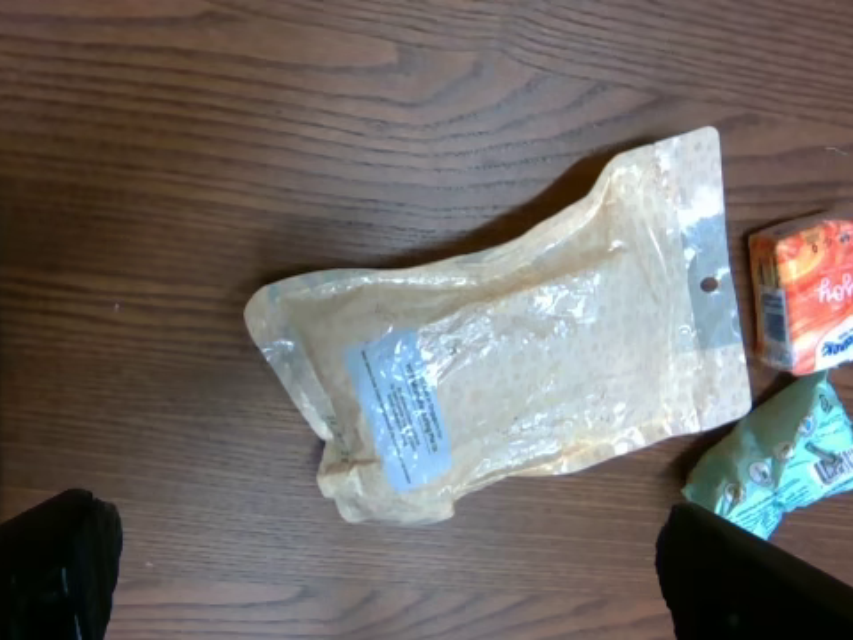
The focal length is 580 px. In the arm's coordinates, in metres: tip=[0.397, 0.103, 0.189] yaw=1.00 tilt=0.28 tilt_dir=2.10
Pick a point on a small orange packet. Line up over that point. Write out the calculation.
Small orange packet: at (816, 260)
Spot straight below the gripper: (332, 320)
Offset right in the picture ≈ 0.237 m
Offset up in the picture ≈ 0.026 m
Picture right, in the arm's axes = (cos(yaw), sin(yaw)) = (cos(1.00), sin(1.00)) = (0.540, 0.841)
Picture up, in the arm's axes = (-sin(yaw), cos(yaw)) = (-0.841, 0.540)
Move = offset right × picture right + offset up × picture up = 0.237 × (0.540, 0.841) + 0.026 × (-0.841, 0.540) = (0.106, 0.213) m
Goal = tip + move = (0.397, 0.103) + (0.106, 0.213) = (0.503, 0.316) m
Distance to move = √(0.106² + 0.213²) = 0.238 m
Lined up to begin with (within 0.02 m)? 0.238 ≥ 0.02, so no
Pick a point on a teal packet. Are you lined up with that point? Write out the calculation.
Teal packet: at (789, 461)
Spot straight below the gripper: (332, 320)
Offset right in the picture ≈ 0.236 m
Offset up in the picture ≈ -0.078 m
Picture right, in the arm's axes = (cos(yaw), sin(yaw)) = (cos(1.00), sin(1.00)) = (0.540, 0.841)
Picture up, in the arm's axes = (-sin(yaw), cos(yaw)) = (-0.841, 0.540)
Move = offset right × picture right + offset up × picture up = 0.236 × (0.540, 0.841) + (-0.078) × (-0.841, 0.540) = (0.193, 0.156) m
Goal = tip + move = (0.397, 0.103) + (0.193, 0.156) = (0.590, 0.259) m
Distance to move = √(0.193² + 0.156²) = 0.248 m
Lined up (within 0.02 m)? 0.248 ≥ 0.02, so no
